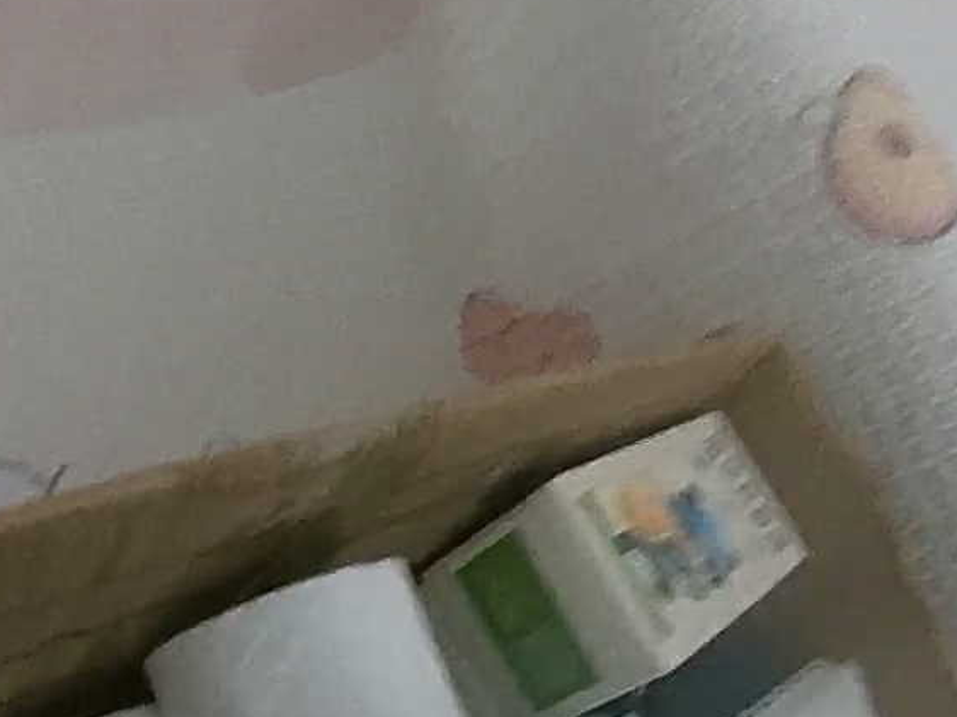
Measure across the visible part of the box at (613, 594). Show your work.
Real size ≈ 4.6 cm
Opposite edges: (548, 483), (661, 675)
Apparent size = √((661 − 548)² + (675 − 483)²) = 223 px
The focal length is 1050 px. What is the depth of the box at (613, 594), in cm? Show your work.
Distance = focal length × real size / apparent size = 1050 × 4.6 / 223 = 21.7 cm
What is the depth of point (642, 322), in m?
0.325
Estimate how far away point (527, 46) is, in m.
0.335
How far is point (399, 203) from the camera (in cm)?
38.9
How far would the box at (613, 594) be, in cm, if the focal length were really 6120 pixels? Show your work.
Distance = focal length × real size / apparent size = 6120 × 4.6 / 223 = 126.2 cm
